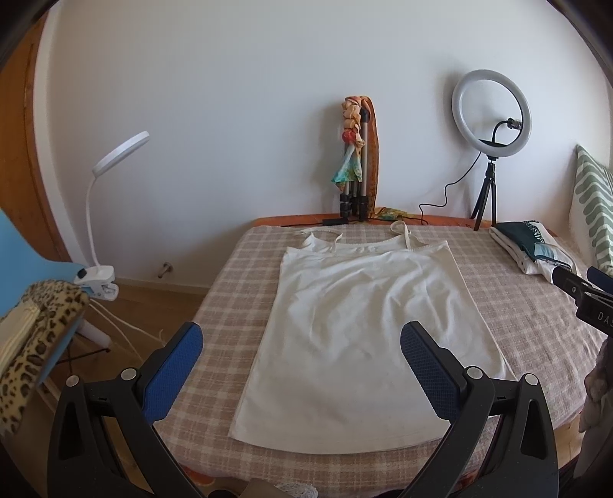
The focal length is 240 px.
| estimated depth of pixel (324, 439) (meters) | 0.20 |
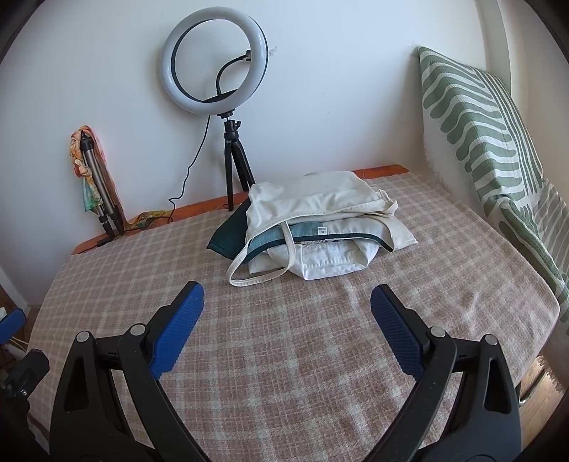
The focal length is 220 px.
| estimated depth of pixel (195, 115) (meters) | 0.45 |
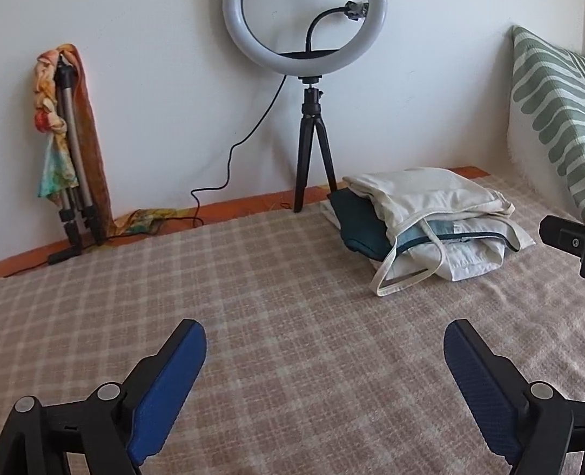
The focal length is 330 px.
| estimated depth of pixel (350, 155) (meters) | 0.66 |
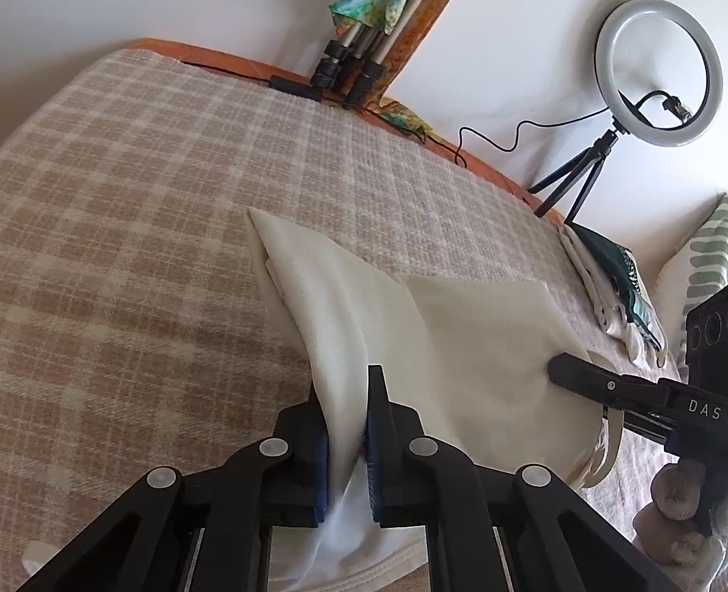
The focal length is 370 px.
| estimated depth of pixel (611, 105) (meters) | 0.42 |
